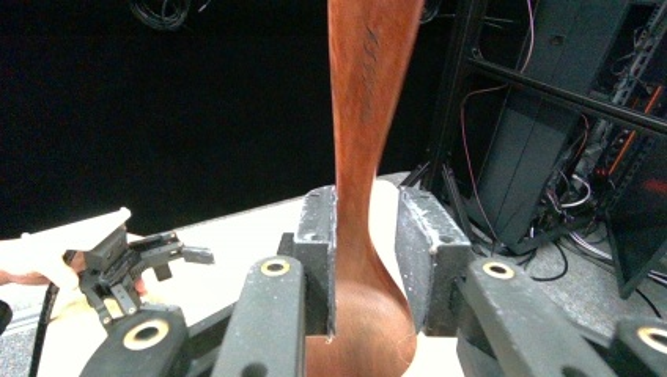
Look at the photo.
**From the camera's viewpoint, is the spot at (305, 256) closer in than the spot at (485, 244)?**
yes

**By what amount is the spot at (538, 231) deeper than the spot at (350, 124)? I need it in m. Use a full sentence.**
Relative to the camera, the spot at (538, 231) is deeper than the spot at (350, 124) by 1.33 m.

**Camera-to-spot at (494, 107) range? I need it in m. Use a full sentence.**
From where the picture was taken, the spot at (494, 107) is about 1.28 m away.

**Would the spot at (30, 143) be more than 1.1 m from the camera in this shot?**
no

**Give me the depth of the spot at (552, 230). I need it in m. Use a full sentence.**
Along the camera's viewing axis, the spot at (552, 230) is 1.42 m out.

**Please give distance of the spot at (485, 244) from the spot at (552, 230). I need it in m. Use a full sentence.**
Between the spot at (485, 244) and the spot at (552, 230), the distance is 0.29 m.

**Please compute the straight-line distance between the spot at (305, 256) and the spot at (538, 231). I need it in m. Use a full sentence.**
A straight line from the spot at (305, 256) to the spot at (538, 231) would be 1.61 m long.

